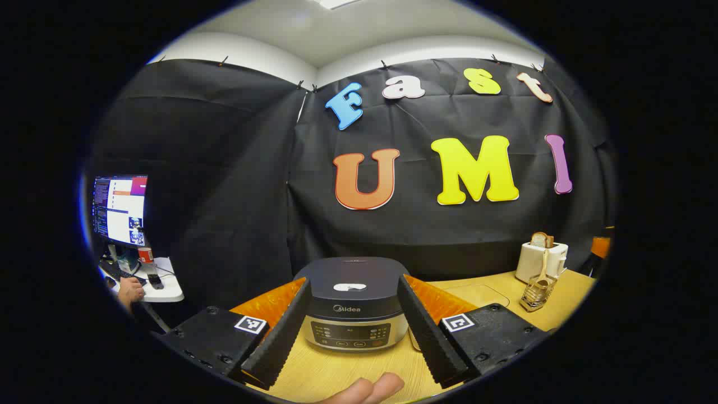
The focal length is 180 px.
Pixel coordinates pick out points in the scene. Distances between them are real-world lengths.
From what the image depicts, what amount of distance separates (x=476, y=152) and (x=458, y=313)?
67.3 centimetres

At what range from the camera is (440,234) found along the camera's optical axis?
0.600 metres

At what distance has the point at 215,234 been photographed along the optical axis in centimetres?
62.5

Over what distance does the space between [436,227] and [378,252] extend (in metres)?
0.258

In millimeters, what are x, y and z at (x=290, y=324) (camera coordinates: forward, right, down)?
(83, -43, 88)

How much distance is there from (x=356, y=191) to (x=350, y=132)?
0.356m

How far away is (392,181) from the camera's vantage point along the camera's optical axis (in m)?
0.696

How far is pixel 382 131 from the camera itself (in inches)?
29.43

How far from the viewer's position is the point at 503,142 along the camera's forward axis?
18.90 inches

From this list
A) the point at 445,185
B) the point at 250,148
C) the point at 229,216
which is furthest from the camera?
the point at 250,148

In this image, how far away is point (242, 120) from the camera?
2.316ft

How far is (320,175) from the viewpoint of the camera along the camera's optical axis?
0.837m

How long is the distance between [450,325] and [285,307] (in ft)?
0.338

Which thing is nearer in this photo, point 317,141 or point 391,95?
point 391,95

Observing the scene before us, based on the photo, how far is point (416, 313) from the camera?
0.307 ft

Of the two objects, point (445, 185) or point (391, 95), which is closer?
point (445, 185)

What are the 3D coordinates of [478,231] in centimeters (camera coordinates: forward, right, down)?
(53.4, 43.8, 11.6)

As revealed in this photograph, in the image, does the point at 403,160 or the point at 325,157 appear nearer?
the point at 403,160

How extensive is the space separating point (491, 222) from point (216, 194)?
3.827 ft

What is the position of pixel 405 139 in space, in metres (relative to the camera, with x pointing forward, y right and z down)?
(0.693, 0.201, -0.305)

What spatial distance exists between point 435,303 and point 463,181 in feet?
1.984

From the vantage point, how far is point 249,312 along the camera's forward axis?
0.078 meters

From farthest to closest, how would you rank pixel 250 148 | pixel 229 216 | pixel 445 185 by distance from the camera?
pixel 250 148 > pixel 229 216 > pixel 445 185
